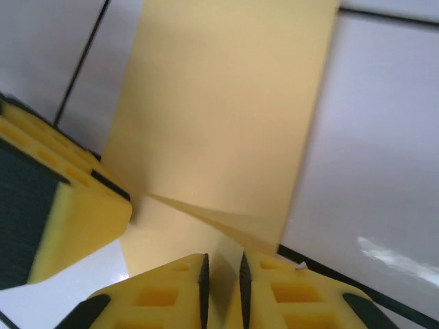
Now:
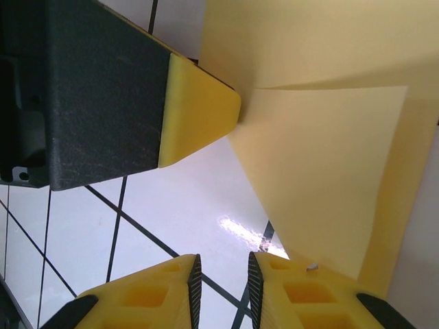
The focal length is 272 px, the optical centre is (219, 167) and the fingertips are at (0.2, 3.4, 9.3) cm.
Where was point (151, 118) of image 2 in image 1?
[28, 237]
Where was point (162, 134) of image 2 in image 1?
[37, 253]
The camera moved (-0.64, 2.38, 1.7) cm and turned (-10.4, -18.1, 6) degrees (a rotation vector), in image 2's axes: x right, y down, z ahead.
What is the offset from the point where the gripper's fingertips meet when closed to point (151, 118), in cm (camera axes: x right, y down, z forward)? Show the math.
Same point in image 1: (28, 237)
Lens distortion: small
Corrected for the turn = (28, 237) rotated by (10.4, 18.1, -6) degrees = (144, 192)
Disparity in y = 192 - 118 = 74 px
Pixels from centre = 192 - 167 = 25 px
Depth = (focal length * move down - pixels from centre * move ahead) / disparity = (272 * 2.38 - 25 * 1.7) / 74 = (647.36 - 42.5) / 74 = 604.86 / 74 = 8.2 cm
Right of the camera = (x - centre x) * depth / focal length = (151 - 219) * 8.2 / 272 = -2.0 cm
Down from the camera = (y - centre y) * depth / focal length = (118 - 167) * 8.2 / 272 = -1.5 cm
From the fingertips = (right, down, depth) - fingertips = (-2.0, -1.5, 8.2) - (0.2, 3.4, 9.3) = (-2.2, -4.9, -1.1) cm
Is that point where the fingertips would close? no
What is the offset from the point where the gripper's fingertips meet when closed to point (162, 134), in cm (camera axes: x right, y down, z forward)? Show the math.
Same point in image 1: (37, 253)
Lens distortion: small
Corrected for the turn = (37, 253) rotated by (10.4, 18.1, -6) degrees = (153, 205)
Disparity in y = 205 - 134 = 71 px
Pixels from centre = 205 - 167 = 38 px
Depth = (focal length * move down - pixels from centre * move ahead) / disparity = (272 * 2.38 - 38 * 1.7) / 71 = (647.36 - 64.6) / 71 = 582.76 / 71 = 8.2 cm
Right of the camera = (x - centre x) * depth / focal length = (162 - 219) * 8.2 / 272 = -1.7 cm
Down from the camera = (y - centre y) * depth / focal length = (134 - 167) * 8.2 / 272 = -1.0 cm
From the fingertips = (right, down, depth) - fingertips = (-1.7, -1.0, 8.2) - (0.2, 3.4, 9.3) = (-1.9, -4.4, -1.1) cm
Is that point where the fingertips would close? no
